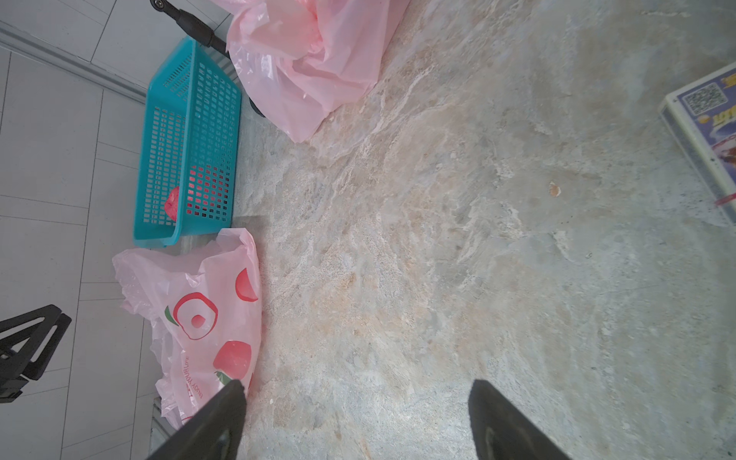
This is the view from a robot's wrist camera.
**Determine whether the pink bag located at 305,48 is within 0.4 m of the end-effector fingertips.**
Yes

